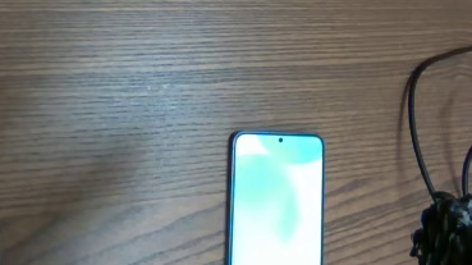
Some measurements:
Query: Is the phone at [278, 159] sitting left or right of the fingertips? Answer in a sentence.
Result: To line up with the phone, the gripper must shift right.
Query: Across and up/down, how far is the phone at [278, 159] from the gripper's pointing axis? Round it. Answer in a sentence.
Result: To center the phone at [278, 159] on the tool axis, the gripper moves 6 cm right and 11 cm down.
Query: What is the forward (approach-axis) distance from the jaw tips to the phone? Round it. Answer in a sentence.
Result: Moving straight along its axis, the tool tip reaches the level of the phone after 18 cm.
